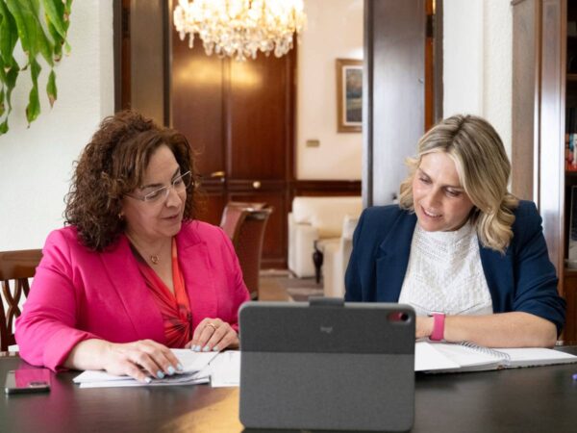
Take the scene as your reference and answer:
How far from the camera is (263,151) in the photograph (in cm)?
957

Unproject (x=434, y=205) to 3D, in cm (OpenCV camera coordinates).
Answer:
(38, -3, 209)

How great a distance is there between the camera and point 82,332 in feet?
5.65

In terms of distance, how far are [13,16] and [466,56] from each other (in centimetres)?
202

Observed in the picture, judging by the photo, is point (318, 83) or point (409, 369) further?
point (318, 83)

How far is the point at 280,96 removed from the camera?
9594mm

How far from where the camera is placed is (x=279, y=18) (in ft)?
25.2

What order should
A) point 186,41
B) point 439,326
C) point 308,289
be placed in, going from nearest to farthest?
point 439,326
point 308,289
point 186,41

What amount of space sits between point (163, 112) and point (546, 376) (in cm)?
285

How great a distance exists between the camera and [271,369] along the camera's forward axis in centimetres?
121

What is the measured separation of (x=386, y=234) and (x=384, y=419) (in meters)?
1.07

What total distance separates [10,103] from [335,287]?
407cm

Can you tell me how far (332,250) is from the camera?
23.6 ft

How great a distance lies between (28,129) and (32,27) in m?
0.56

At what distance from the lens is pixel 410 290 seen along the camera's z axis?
214 cm

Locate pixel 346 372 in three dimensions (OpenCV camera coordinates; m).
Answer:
(0.09, 0.24, 1.20)

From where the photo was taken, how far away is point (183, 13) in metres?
8.18

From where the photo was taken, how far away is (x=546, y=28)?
11.2ft

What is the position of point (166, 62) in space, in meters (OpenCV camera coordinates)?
(-0.62, -0.79, 4.06)

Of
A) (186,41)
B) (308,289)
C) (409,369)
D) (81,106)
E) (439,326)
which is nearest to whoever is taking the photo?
(409,369)

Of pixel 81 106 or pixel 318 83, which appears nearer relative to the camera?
pixel 81 106

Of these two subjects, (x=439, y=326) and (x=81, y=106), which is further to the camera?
(x=81, y=106)

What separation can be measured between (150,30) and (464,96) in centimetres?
155
